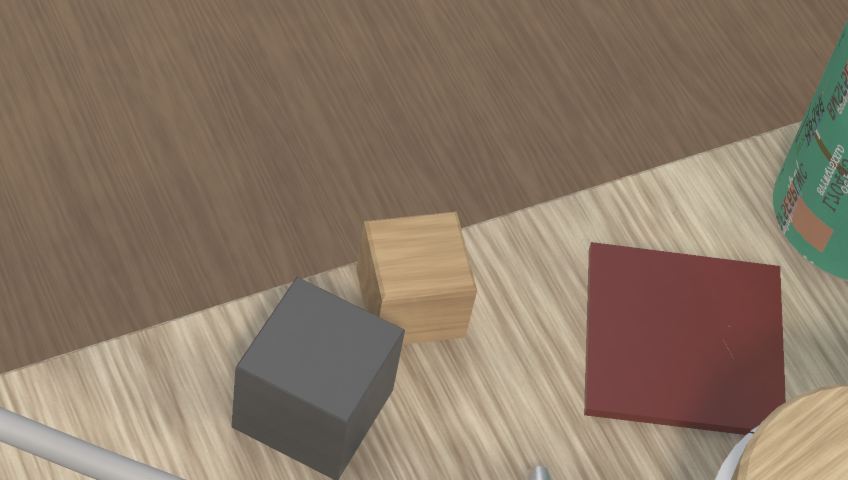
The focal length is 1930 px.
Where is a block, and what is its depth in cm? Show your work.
Location: (418, 275)
Opposite edges: (409, 216), (423, 341)
Size in pixels = √((423 − 409)² + (341 − 216)²) = 126 px
Physical size ≈ 4.5 cm
Distance from the camera = focal length × physical size / size in pixels = 1930 × 4.5 / 126 = 68.9 cm
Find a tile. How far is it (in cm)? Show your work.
Location: (683, 339)
Opposite edges: (587, 328), (783, 352)
Size in pixels = √((783 − 587)² + (352 − 328)²) = 197 px
Physical size ≈ 7.1 cm
Distance from the camera = focal length × physical size / size in pixels = 1930 × 7.1 / 197 = 69.6 cm
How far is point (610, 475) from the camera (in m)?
0.659
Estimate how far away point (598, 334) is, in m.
0.686
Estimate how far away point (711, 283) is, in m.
0.704
